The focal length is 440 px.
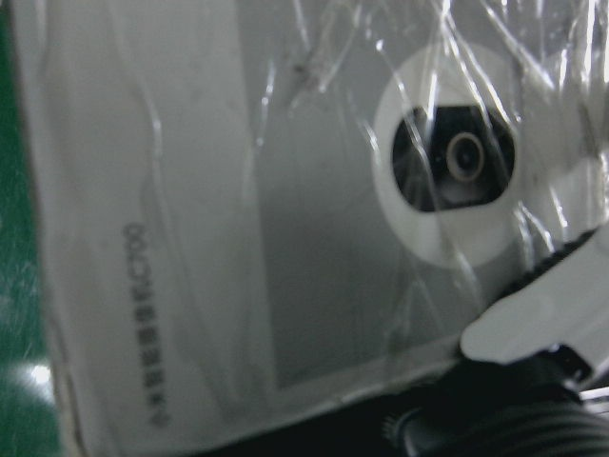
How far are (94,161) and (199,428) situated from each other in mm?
125

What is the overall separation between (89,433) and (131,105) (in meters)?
0.14

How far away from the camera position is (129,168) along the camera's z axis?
164mm

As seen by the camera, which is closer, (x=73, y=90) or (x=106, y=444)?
(x=73, y=90)

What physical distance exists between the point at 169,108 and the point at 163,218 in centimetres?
4.2

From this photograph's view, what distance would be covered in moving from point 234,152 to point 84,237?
7.0cm

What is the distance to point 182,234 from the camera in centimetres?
17.1

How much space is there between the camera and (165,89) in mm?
169

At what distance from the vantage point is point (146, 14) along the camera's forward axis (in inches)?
6.56

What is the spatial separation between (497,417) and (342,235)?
0.297ft

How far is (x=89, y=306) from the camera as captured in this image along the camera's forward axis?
18.7 cm

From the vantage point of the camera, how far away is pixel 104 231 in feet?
0.55

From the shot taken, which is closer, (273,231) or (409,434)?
(409,434)

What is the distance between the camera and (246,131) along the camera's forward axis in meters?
0.18

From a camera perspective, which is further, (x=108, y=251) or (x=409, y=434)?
(x=108, y=251)

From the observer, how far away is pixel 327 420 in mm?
187

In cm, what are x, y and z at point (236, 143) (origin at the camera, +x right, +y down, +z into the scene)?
(-2.8, -3.6, 17.8)

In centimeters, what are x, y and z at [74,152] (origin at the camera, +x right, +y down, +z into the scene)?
(-8.3, -2.9, 15.9)

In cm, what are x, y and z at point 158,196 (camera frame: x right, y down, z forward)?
(-5.6, -1.3, 16.8)

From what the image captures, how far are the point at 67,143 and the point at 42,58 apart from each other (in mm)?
30

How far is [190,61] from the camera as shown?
172mm
